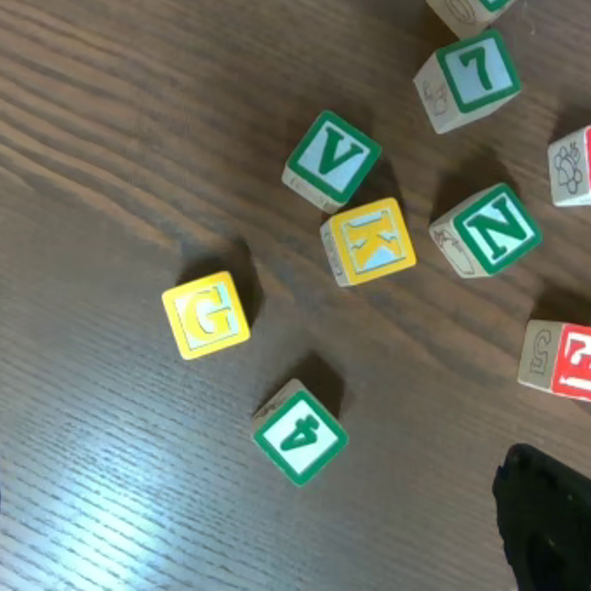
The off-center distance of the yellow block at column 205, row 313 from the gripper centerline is 15 millimeters left.
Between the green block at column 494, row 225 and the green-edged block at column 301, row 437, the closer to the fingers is the green-edged block.
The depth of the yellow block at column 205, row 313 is 234 millimeters.
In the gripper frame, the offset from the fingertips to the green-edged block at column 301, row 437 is 25 millimeters right, 89 millimeters down and 110 millimeters forward.
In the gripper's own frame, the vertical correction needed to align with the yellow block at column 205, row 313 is 44 millimeters down.
